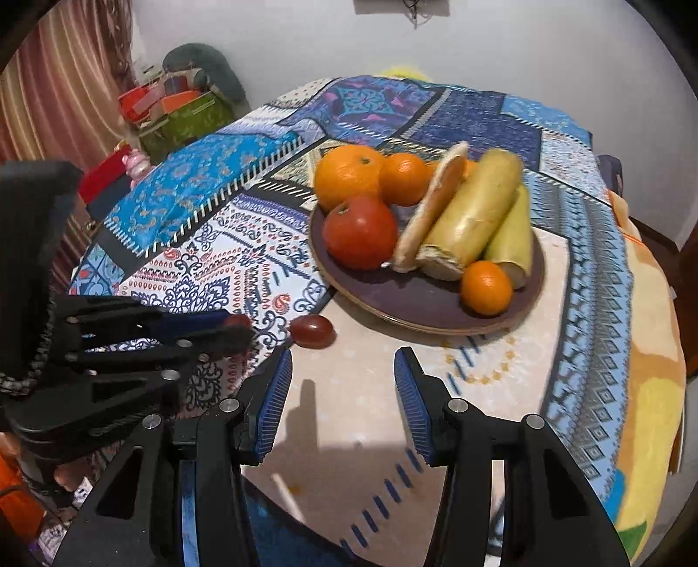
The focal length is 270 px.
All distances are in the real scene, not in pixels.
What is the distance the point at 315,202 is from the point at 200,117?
1403 millimetres

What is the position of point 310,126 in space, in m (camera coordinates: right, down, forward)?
(-0.043, -0.229, 0.329)

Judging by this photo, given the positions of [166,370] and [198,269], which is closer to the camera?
[166,370]

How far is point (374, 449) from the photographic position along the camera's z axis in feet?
0.40

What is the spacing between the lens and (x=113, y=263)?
26.2 centimetres

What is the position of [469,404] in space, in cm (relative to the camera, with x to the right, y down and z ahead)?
(4.1, 3.7, 7.4)

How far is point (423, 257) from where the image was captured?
0.545 feet

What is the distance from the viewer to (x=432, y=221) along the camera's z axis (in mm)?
170

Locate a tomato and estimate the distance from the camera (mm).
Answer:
[361,231], 155 mm

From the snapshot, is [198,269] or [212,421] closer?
[212,421]

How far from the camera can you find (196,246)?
0.24 m

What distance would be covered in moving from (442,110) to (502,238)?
376 mm

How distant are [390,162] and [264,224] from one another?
0.13 meters

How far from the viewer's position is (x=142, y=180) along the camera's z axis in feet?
1.00

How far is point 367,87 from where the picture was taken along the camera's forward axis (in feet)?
1.37

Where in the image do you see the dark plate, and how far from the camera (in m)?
(419, 301), 0.169 m

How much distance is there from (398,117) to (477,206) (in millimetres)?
323

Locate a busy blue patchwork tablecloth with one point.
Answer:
[227,175]

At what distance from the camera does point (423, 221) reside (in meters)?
0.16

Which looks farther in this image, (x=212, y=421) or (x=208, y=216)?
(x=208, y=216)
